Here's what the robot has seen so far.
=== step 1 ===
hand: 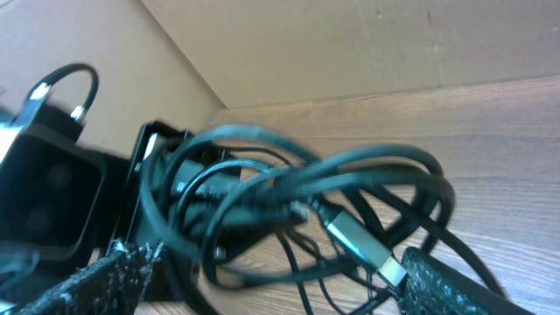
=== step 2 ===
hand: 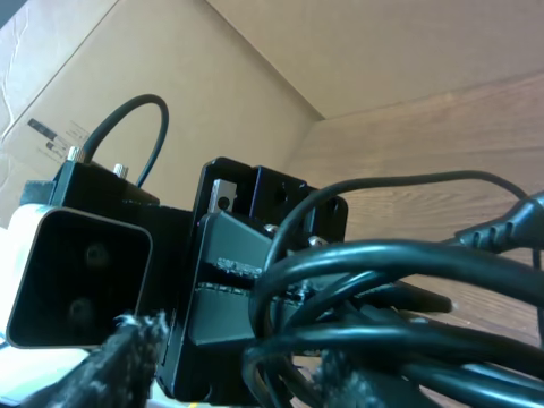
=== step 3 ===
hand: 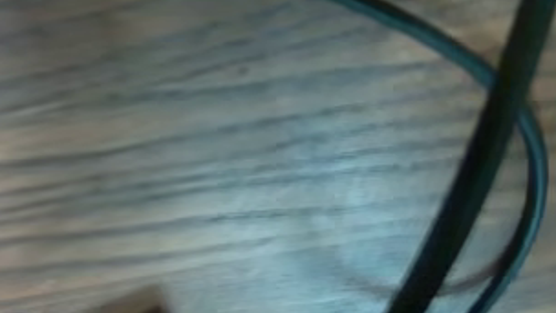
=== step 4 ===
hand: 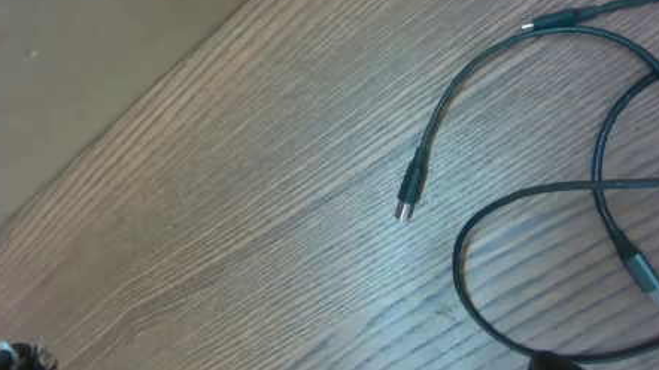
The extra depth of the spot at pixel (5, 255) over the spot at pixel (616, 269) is 17.5 cm.
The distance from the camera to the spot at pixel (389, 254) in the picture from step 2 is 7.0 cm.
